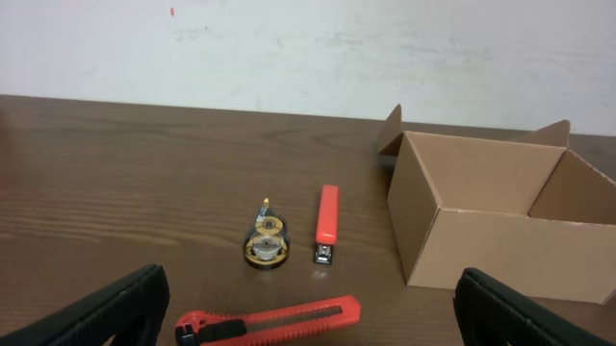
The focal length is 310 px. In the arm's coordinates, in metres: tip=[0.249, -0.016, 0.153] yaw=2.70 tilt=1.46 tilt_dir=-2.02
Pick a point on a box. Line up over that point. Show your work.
Box: at (501, 205)
Where the gripper would land: below the picture
Gap right in the picture ≈ 0.259 m
Gap up in the picture ≈ 0.252 m
Picture right, in the arm's axes = (cos(yaw), sin(yaw)) = (cos(2.70), sin(2.70)) = (-0.904, 0.427)
Picture up, in the arm's axes = (-sin(yaw), cos(yaw)) = (-0.427, -0.904)
Move = gap right * picture right + gap up * picture up = 0.259 * (-0.904, 0.427) + 0.252 * (-0.427, -0.904) = (-0.342, -0.117) m
Goal = tip + move = (0.249, -0.016) + (-0.342, -0.117) = (-0.093, -0.133) m
Distance to move = sqrt((-0.342)^2 + (-0.117)^2) = 0.361 m
Lined up already (within 0.02 m)? 0.361 >= 0.02, so no
